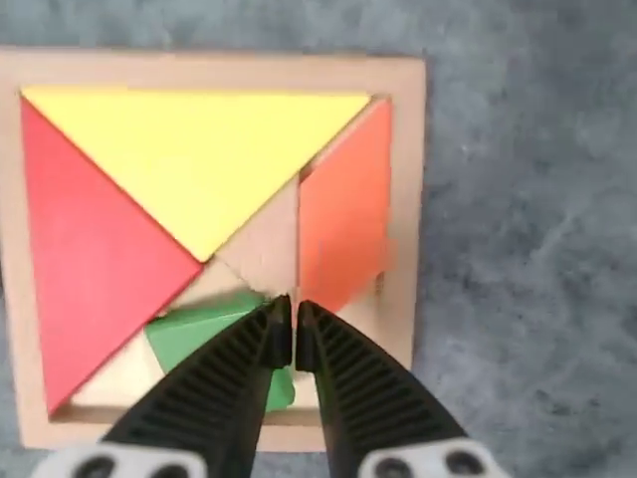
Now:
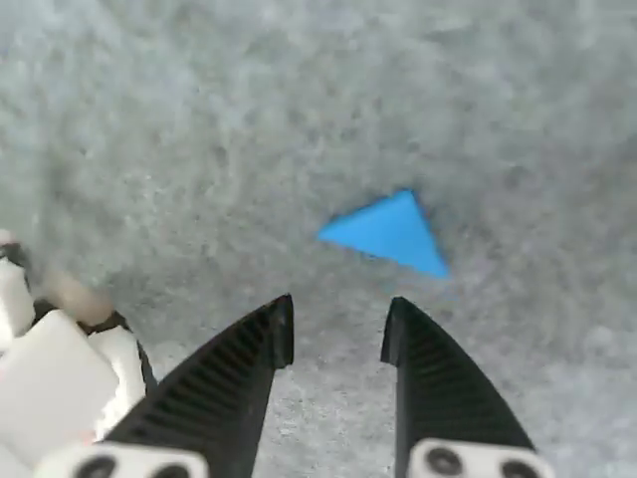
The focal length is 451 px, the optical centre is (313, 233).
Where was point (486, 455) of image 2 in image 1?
on the gripper
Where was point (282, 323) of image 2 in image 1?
on the gripper
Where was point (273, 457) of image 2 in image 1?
out of view
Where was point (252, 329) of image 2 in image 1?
on the gripper
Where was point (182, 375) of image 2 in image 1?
on the gripper
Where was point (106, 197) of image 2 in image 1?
out of view
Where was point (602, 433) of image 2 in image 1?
out of view
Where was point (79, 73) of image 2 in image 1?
out of view
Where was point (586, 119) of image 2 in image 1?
out of view
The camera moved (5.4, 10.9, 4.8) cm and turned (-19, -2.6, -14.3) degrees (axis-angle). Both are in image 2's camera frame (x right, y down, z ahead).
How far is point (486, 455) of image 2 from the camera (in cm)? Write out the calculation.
Match in image 1: it moves with the camera, so can't triangulate
Estimated depth ~ 7.4 cm
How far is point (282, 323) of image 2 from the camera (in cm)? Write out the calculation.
Match in image 1: it moves with the camera, so can't triangulate
Estimated depth ~ 11.6 cm
